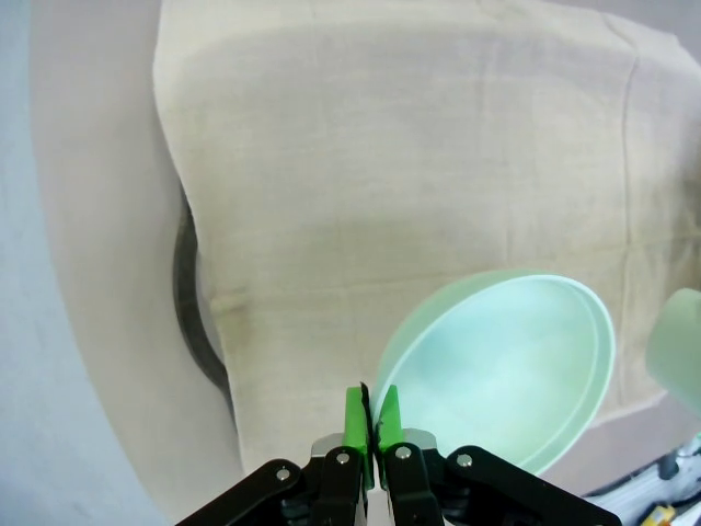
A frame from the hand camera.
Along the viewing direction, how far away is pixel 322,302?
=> 24.1 cm
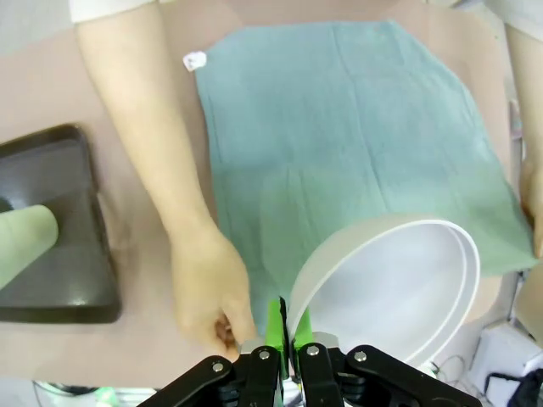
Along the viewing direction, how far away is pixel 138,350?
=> 43.0 cm
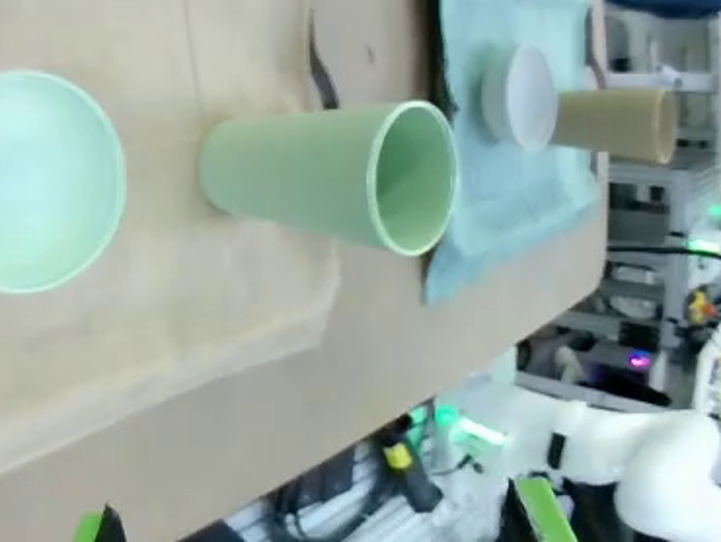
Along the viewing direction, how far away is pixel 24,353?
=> 38.7 cm
